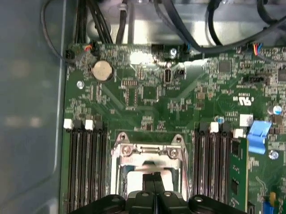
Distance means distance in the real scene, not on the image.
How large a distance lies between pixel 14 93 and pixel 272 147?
22.7cm

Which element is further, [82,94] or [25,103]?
[82,94]

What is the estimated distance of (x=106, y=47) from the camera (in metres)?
0.184

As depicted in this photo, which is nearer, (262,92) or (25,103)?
(25,103)

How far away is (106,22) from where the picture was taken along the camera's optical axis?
0.665ft

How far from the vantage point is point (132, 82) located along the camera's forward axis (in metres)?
0.181

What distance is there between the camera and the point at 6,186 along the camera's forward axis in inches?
4.58

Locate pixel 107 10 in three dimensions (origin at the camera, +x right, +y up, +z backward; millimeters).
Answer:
(-40, 115, -204)

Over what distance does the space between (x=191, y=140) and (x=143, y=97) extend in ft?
0.212

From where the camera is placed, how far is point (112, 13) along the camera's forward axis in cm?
20.3

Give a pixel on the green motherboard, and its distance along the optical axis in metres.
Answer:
[147, 96], 0.180 metres

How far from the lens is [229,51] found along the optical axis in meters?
0.178

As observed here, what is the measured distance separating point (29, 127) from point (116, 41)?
12.3 centimetres

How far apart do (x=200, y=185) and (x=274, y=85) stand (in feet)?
0.405

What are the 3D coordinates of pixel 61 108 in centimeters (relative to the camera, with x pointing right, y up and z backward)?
(-8.2, 0.0, -18.1)

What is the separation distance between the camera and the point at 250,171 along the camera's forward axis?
0.172 m

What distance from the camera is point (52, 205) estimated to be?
0.173 metres

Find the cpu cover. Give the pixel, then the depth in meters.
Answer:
(149, 150), 0.172 meters
